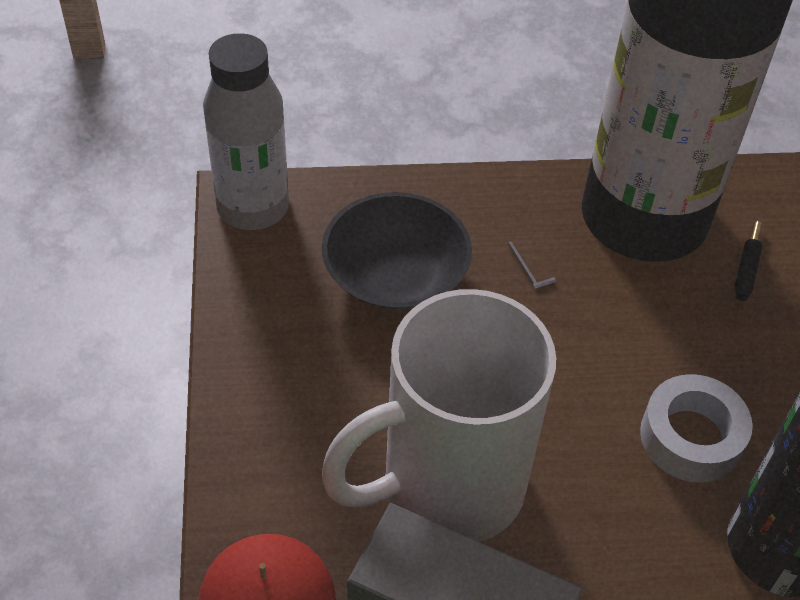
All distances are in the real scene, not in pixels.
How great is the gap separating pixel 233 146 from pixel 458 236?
0.437 feet

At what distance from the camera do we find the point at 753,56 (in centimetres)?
56.4

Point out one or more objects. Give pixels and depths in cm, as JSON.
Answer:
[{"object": "bowl", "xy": [396, 249], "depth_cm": 67.2}, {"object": "mug", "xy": [462, 377], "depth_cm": 57.2}]

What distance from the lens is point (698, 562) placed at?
564mm

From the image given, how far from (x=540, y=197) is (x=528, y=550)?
0.230 metres

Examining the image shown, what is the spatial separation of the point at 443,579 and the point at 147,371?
110.2 cm

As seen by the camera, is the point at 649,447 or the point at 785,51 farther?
the point at 785,51

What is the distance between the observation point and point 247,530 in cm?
56.7

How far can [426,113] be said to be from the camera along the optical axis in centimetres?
184.6

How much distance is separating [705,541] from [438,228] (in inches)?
8.84

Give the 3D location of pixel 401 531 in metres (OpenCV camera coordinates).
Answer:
(0.001, 0.098, 0.500)

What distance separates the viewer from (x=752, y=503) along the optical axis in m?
0.531

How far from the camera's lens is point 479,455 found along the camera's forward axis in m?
0.500

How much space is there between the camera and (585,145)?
1.814 metres

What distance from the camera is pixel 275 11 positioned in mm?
1985

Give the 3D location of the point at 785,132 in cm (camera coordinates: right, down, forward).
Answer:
(60.0, -26.1, 184.6)

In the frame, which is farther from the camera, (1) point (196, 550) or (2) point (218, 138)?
(2) point (218, 138)
